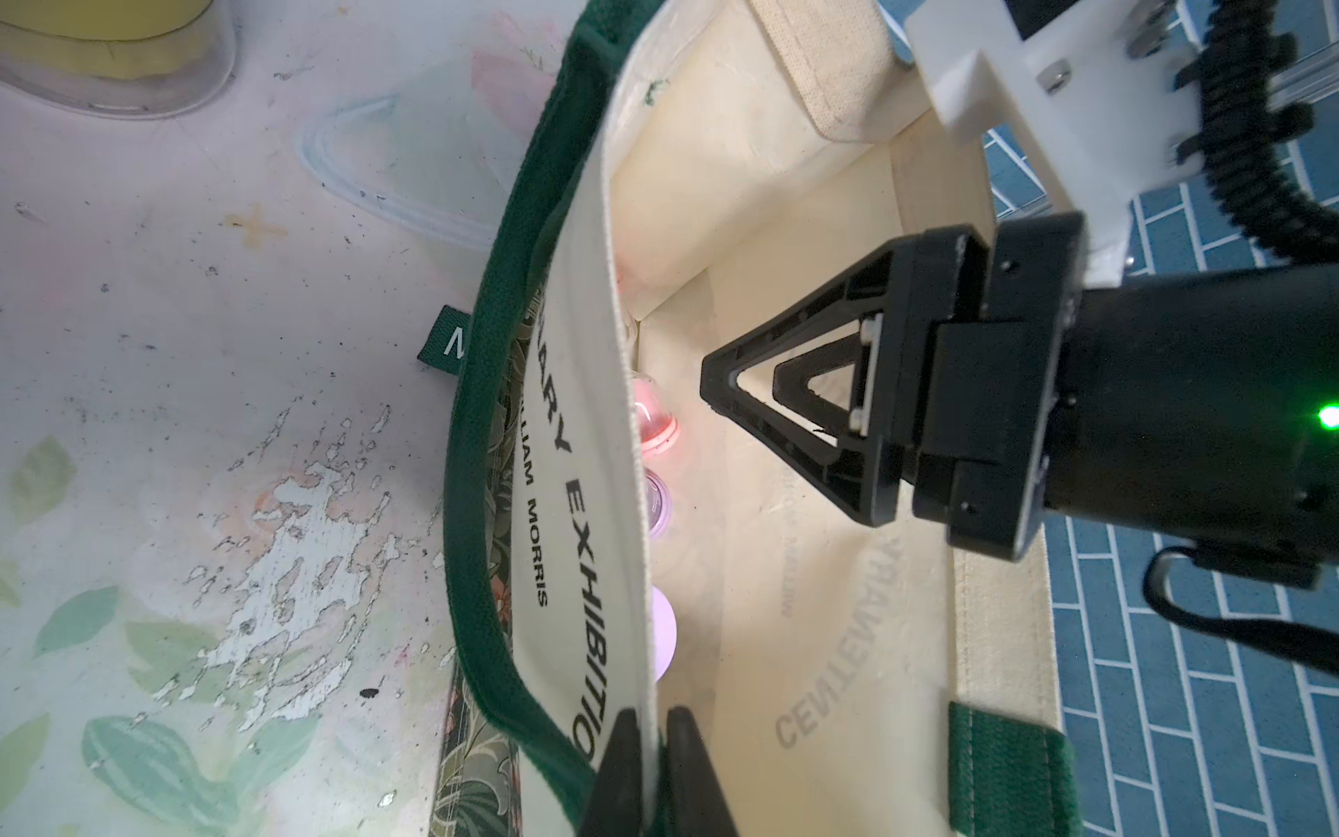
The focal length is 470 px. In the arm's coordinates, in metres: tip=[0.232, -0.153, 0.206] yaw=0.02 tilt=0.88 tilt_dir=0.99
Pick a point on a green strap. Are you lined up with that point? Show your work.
Green strap: at (1011, 759)
Spot straight below the gripper: (453, 602)
Error right in the image ≈ 0.142 m
Error up in the image ≈ -0.040 m
Image right, in the arm's axes = (cos(yaw), sin(yaw)) = (cos(0.02), sin(0.02)) = (1.000, 0.020)
Image up, in the arm's axes = (-sin(yaw), cos(yaw)) = (-0.020, 1.000)
Move = error right * image right + error up * image up = 0.142 * (1.000, 0.020) + (-0.040) * (-0.020, 1.000) = (0.143, -0.037) m
Goal = tip + move = (0.232, -0.153) + (0.143, -0.037) = (0.375, -0.190) m
Distance to move = sqrt(0.143^2 + (-0.037)^2) = 0.148 m
Lined up (within 0.02 m)? 0.148 >= 0.02, so no
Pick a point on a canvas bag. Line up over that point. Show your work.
Canvas bag: at (741, 149)
Spot straight below the gripper: (453, 602)
Error right in the image ≈ 0.054 m
Error up in the image ≈ 0.167 m
Image right, in the arm's axes = (cos(yaw), sin(yaw)) = (cos(0.02), sin(0.02)) = (1.000, 0.020)
Image up, in the arm's axes = (-sin(yaw), cos(yaw)) = (-0.020, 1.000)
Move = error right * image right + error up * image up = 0.054 * (1.000, 0.020) + 0.167 * (-0.020, 1.000) = (0.051, 0.168) m
Goal = tip + move = (0.232, -0.153) + (0.051, 0.168) = (0.283, 0.015) m
Distance to move = sqrt(0.051^2 + 0.168^2) = 0.176 m
Lined up before moving (within 0.02 m)? 0.176 >= 0.02, so no
